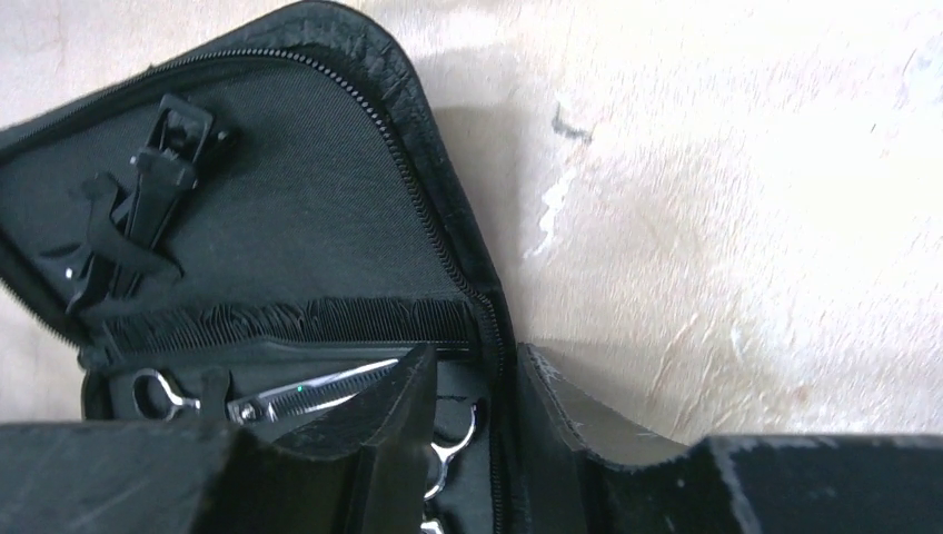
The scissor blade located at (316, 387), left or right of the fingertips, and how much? 57 millimeters to the left, more or less.
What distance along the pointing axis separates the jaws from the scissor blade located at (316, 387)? 7 millimeters.
